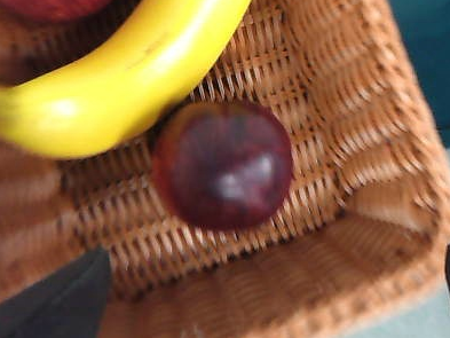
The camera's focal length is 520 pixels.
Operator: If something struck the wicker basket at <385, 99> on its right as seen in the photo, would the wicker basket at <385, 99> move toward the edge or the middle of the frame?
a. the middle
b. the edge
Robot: a.
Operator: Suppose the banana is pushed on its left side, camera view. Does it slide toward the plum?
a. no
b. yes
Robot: b.
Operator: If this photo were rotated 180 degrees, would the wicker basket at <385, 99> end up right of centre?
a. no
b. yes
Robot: a.
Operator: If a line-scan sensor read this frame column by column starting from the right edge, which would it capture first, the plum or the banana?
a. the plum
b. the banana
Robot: a.
